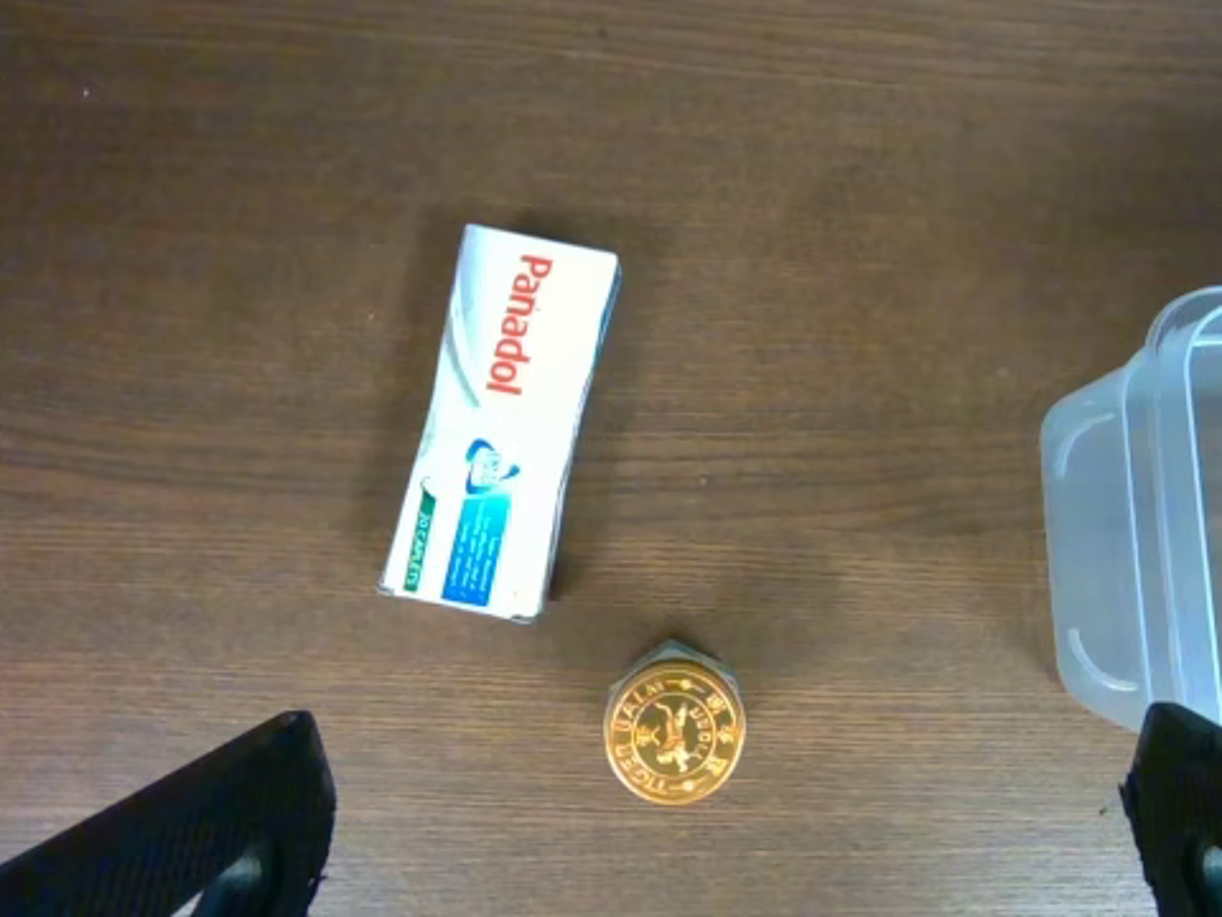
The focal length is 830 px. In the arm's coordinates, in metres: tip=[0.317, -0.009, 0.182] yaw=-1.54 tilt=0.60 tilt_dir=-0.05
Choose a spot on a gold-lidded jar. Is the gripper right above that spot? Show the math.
Gold-lidded jar: pixel (675, 729)
Where the gripper would land: (704, 638)
Offset right in the image ≈ -0.009 m
Offset up in the image ≈ -0.021 m
Image right, in the arm's axes = (cos(yaw), sin(yaw)) = (cos(-1.54), sin(-1.54)) = (0.031, -1.000)
Image up, in the arm's axes = (-sin(yaw), cos(yaw)) = (1.000, 0.031)
Move = offset right · image right + offset up · image up = -0.009 · (0.031, -1.000) + (-0.021) · (1.000, 0.031) = (-0.021, 0.008) m
New position = tip + move = (0.317, -0.009) + (-0.021, 0.008) = (0.296, -0.001) m
Length of the move = √((-0.021)² + 0.008²) = 0.022 m
Lined up (within 0.02 m)? 0.022 ≥ 0.02, so no
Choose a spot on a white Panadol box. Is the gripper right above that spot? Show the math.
White Panadol box: pixel (507, 421)
Where the gripper would land: (704, 638)
Offset right in the image ≈ -0.063 m
Offset up in the image ≈ 0.069 m
Image right, in the arm's axes = (cos(yaw), sin(yaw)) = (cos(-1.54), sin(-1.54)) = (0.031, -1.000)
Image up, in the arm's axes = (-sin(yaw), cos(yaw)) = (1.000, 0.031)
Move = offset right · image right + offset up · image up = -0.063 · (0.031, -1.000) + 0.069 · (1.000, 0.031) = (0.067, 0.065) m
New position = tip + move = (0.317, -0.009) + (0.067, 0.065) = (0.384, 0.056) m
Length of the move = √(0.067² + 0.065²) = 0.093 m
Lined up (within 0.02 m)? 0.093 ≥ 0.02, so no
